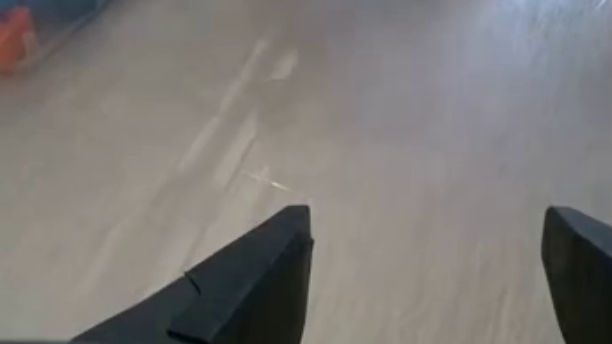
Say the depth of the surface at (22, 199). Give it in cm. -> ~28.9 centimetres
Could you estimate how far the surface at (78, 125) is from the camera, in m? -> ~0.320 metres
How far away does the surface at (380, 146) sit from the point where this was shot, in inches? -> ~13.7 inches
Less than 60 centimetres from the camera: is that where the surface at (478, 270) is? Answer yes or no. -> Yes
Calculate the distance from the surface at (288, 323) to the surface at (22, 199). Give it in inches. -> ~9.4 inches
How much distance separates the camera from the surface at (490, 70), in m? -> ~0.411 metres
